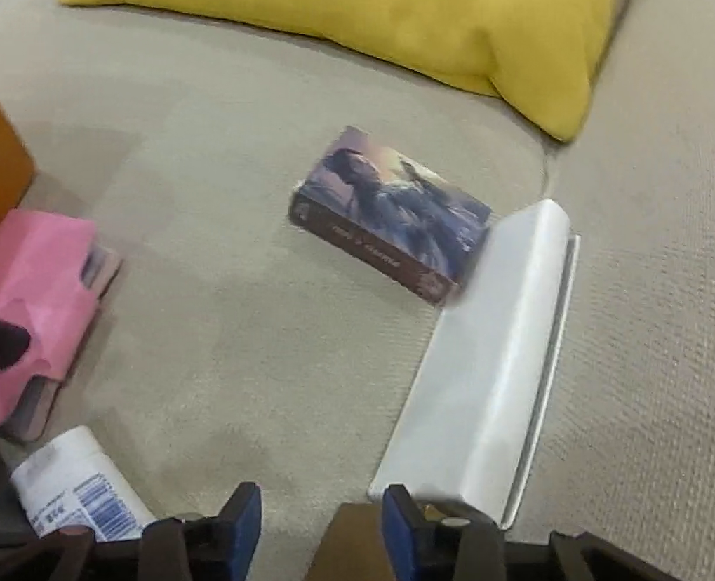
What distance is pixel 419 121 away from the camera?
33.3 cm

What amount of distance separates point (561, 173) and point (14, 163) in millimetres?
329

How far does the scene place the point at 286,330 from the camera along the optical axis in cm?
25.0

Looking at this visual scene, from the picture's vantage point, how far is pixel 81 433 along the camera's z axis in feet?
0.629

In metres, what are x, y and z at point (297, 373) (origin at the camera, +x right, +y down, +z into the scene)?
(-0.028, 0.039, 0.242)

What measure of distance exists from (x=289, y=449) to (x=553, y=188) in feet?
0.752

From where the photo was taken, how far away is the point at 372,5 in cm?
32.2

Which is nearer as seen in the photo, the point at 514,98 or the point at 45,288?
the point at 45,288

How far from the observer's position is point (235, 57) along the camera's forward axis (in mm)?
345

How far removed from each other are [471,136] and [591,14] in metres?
0.128

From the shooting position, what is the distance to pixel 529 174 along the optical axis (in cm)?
32.9

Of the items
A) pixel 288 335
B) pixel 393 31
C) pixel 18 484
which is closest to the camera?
pixel 18 484

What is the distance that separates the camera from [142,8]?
0.374 m

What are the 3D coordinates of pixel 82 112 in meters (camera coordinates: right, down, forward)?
(-0.179, -0.127, 0.305)

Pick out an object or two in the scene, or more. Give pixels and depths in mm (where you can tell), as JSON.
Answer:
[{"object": "white printed packet", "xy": [81, 483], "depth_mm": 177}, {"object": "long white box", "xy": [495, 363], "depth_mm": 208}, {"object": "brown cardboard box", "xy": [361, 567]}, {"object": "dark picture card box", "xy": [393, 216], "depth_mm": 263}]

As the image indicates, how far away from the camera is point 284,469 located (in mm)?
223

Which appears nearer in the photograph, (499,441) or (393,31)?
(499,441)

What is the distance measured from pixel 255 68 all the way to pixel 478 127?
156mm
